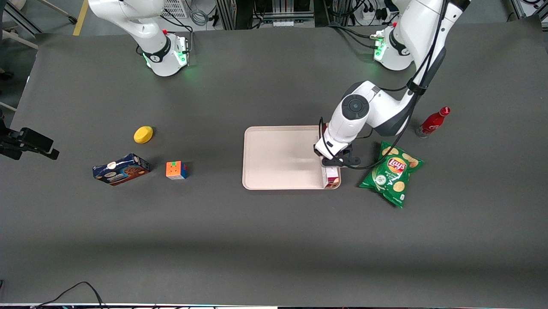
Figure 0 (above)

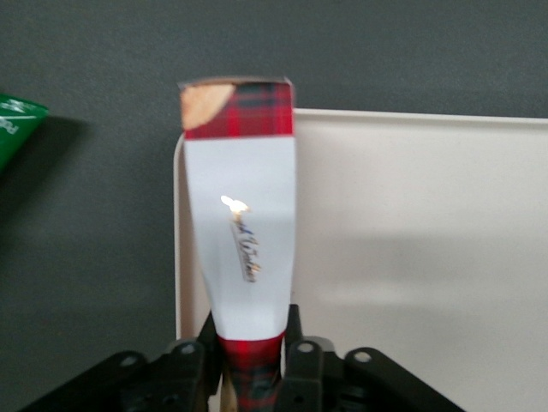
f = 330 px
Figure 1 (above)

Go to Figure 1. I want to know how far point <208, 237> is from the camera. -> Point <208, 237> sits 11 centimeters from the camera.
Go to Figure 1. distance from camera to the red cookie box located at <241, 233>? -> The red cookie box located at <241, 233> appears at a camera distance of 11 centimeters.
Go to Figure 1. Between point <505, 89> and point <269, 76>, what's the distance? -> Straight-line distance, point <505, 89> to point <269, 76>: 15 centimeters.
